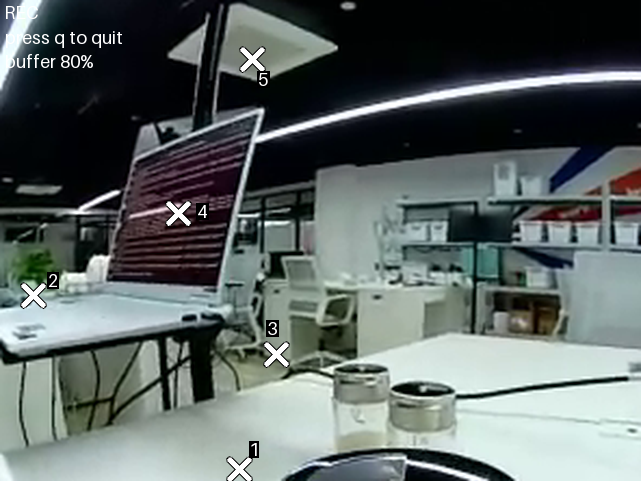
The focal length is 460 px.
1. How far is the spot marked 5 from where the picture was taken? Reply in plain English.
I'd estimate 3.41 metres.
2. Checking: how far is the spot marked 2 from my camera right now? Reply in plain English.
The spot marked 2 sits about 2.40 metres away.
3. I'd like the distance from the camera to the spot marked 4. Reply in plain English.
The camera is 0.61 metres from the spot marked 4.
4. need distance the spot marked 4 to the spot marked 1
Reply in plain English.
The distance is about 0.37 metres.
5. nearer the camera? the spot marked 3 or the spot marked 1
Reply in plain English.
The spot marked 1 is closer.
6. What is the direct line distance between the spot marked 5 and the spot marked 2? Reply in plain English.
roughly 2.31 metres
